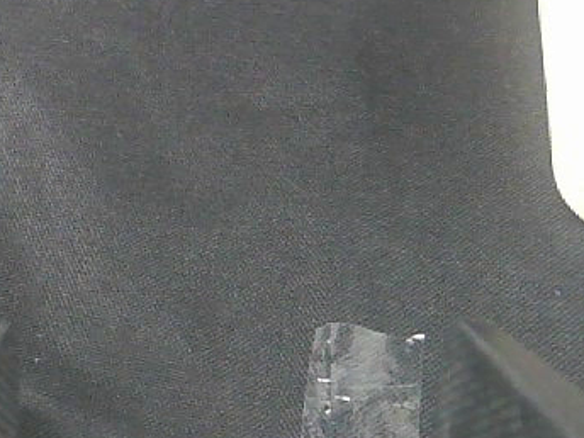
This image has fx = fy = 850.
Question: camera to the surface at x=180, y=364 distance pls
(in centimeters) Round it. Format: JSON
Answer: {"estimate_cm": 34}

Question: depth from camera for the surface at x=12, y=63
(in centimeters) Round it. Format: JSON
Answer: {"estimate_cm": 42}

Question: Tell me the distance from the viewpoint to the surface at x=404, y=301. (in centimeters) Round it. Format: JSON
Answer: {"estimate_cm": 36}

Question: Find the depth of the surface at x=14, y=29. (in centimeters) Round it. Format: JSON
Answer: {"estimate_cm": 43}

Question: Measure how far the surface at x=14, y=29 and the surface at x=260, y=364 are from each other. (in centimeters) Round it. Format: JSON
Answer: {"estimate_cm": 22}

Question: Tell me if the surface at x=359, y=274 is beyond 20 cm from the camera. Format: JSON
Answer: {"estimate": true}

